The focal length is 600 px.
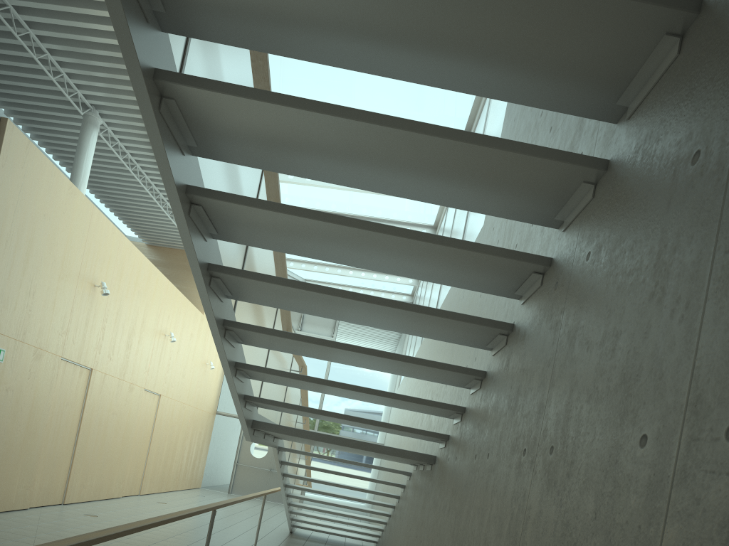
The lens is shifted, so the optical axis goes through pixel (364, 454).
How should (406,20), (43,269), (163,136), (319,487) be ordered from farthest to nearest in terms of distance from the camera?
(319,487) > (43,269) > (163,136) > (406,20)

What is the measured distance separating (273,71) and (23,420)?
5.24 metres

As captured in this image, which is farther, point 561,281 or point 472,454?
point 472,454

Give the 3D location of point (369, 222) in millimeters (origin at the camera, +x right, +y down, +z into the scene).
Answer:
(19, -941, 2455)

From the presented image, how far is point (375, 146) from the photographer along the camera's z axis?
2.11 metres

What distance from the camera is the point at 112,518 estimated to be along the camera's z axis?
8474mm

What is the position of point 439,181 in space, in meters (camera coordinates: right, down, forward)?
(0.28, -1.02, 2.26)

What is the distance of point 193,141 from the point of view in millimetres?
2322

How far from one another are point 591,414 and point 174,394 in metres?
12.1

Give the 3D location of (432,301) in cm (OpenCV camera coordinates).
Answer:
(105, -234, 931)

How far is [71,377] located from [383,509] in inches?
214

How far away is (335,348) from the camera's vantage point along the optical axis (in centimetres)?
342

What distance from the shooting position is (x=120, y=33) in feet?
5.82

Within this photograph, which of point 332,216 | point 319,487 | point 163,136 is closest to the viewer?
point 163,136

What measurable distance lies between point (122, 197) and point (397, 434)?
8931 mm

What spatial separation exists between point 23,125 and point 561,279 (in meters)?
9.32

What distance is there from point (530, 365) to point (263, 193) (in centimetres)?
230

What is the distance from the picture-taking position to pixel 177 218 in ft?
8.25

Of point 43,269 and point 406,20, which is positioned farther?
point 43,269

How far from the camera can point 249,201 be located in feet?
8.04

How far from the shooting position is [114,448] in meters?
10.2

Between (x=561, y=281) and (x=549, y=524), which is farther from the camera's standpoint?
(x=561, y=281)

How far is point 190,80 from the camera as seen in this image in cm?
197
